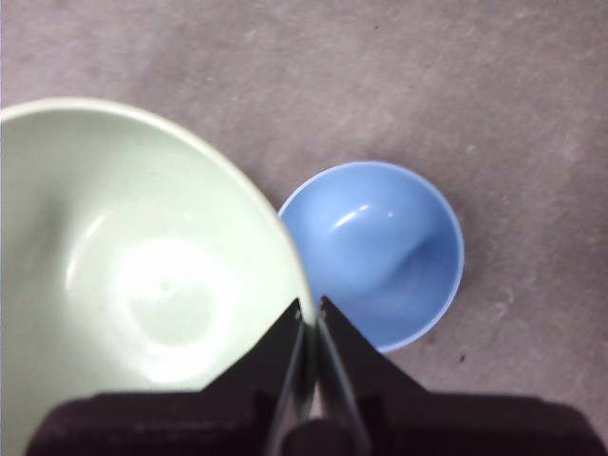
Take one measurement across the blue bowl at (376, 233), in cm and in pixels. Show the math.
True size ≈ 13.3 cm
Edge pixels: (346, 163), (417, 338)
Size in the image = √((417 - 346)² + (338 - 163)²) = 189 px
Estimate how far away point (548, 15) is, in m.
0.38
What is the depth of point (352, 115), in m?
0.39
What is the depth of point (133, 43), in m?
0.47
